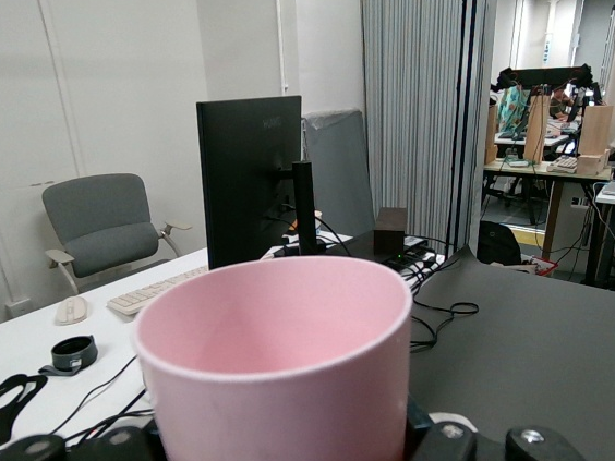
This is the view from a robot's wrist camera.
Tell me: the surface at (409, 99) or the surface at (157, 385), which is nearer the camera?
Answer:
The surface at (157, 385).
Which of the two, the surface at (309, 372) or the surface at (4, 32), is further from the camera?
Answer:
The surface at (4, 32).
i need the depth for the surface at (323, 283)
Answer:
0.14 m.
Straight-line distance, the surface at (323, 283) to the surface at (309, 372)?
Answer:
0.06 m.
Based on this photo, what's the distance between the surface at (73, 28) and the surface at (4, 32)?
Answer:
0.27 m.
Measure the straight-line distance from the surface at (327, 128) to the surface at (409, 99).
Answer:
0.49 m.
